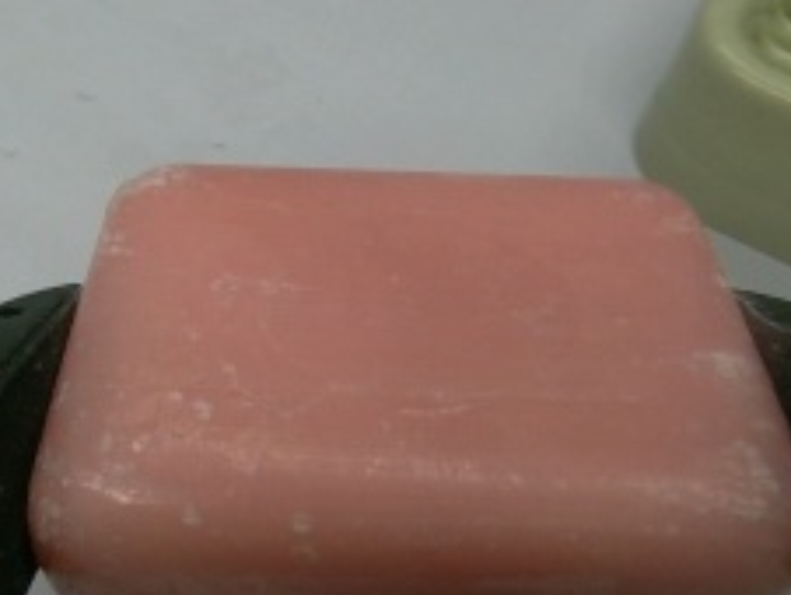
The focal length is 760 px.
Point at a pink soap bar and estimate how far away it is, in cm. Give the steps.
Position in the image: (414, 411)
Endpoints: (61, 385), (778, 409)
Size in pixels = √((778 − 61)² + (409 − 385)²) = 717 px
Physical size ≈ 7.0 cm
Depth = focal length × physical size / size in pixels = 760 × 7.0 / 717 = 7.4 cm
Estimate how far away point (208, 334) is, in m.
0.077
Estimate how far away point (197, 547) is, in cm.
6.6
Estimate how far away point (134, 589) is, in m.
0.068
